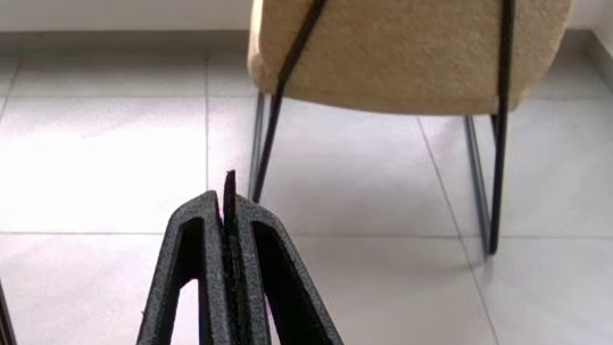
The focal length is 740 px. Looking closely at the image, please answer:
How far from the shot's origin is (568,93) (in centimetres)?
239.8

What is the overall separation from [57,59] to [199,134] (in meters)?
0.578

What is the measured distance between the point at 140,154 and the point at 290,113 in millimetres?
459

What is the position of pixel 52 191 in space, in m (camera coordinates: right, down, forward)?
(-0.640, 0.045, 1.790)

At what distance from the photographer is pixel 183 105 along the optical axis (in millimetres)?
2138

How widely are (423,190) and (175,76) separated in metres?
0.808

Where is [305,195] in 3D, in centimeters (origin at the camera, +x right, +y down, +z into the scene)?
(-1.3, 6.1, 189.5)

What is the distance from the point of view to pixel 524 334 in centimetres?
163.0

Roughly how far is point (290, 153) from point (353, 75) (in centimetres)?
52.5

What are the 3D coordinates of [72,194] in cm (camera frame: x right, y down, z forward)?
(-59.2, 5.1, 179.8)

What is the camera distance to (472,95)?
5.156ft

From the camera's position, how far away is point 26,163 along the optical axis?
6.104ft

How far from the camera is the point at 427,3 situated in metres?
1.402

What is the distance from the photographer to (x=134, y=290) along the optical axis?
1.578 metres

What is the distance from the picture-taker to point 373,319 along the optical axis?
1610 millimetres

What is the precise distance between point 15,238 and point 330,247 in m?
0.746

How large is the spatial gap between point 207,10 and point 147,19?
19.0 cm

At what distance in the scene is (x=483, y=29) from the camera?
1447mm
